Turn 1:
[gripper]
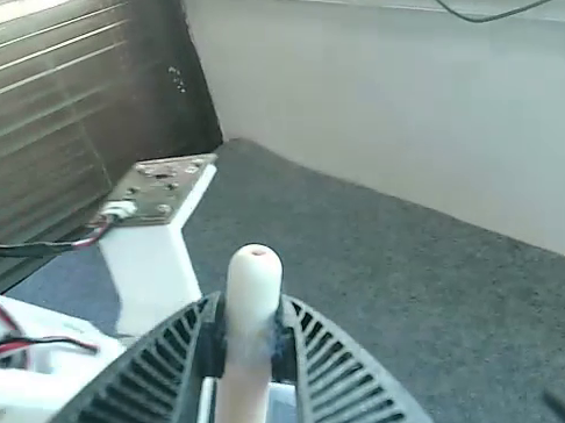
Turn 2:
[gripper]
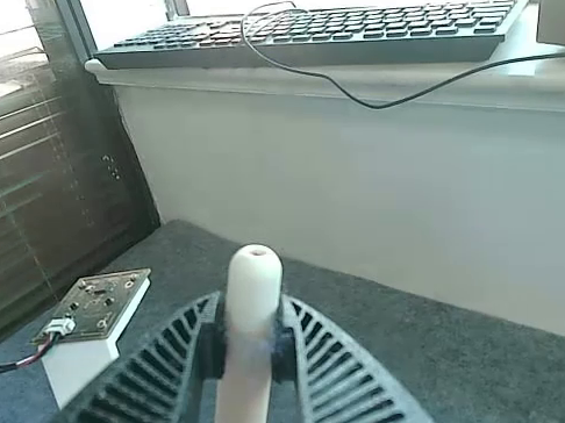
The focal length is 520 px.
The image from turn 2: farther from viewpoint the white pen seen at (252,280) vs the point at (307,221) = the point at (307,221)
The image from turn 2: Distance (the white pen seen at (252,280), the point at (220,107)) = 543 mm
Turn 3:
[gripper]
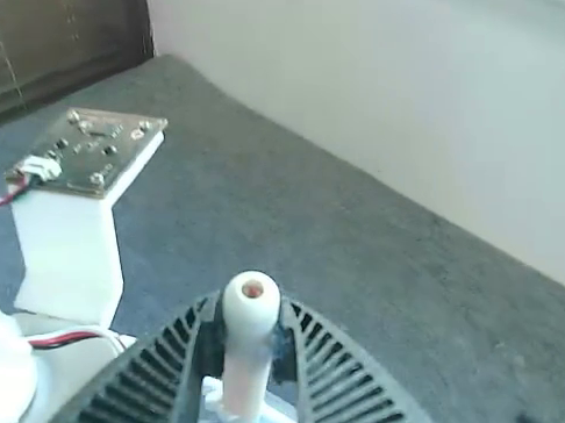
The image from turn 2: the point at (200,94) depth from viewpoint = 646 mm
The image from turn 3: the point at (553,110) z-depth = 415 mm
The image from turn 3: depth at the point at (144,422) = 87 mm
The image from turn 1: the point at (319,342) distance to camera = 109 mm
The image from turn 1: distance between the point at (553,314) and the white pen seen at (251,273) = 448 mm
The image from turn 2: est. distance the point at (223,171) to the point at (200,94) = 107 mm
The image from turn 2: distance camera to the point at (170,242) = 800 mm
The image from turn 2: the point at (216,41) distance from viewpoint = 547 mm
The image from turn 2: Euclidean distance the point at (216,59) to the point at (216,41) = 21 mm
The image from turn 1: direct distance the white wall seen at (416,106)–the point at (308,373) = 494 mm
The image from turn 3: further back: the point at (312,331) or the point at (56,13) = the point at (56,13)
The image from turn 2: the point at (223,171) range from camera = 699 mm
